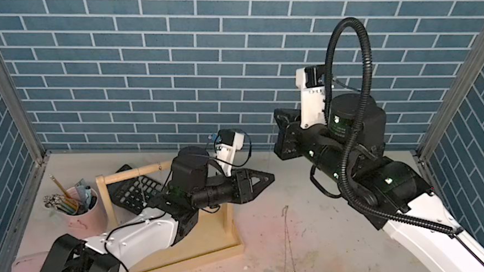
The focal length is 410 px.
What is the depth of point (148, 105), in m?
1.138
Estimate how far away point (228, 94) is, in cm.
110.9
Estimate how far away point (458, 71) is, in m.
1.062
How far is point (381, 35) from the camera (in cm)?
97.7
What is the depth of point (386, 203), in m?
0.498
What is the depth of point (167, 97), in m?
1.109
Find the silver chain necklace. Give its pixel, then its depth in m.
(289, 262), 0.999 m
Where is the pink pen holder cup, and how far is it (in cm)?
(82, 210), 94.4 cm
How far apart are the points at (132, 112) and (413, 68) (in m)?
0.759
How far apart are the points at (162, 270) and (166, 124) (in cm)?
45.7
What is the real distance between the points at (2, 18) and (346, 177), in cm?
87.8
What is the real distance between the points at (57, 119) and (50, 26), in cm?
28.9
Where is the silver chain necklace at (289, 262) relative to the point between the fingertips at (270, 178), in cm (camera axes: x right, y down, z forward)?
6.6, 20.3, 15.1
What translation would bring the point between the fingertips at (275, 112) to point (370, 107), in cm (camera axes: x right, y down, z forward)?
9.3, 3.1, -19.8
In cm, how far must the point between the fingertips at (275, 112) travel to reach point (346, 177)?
23.3
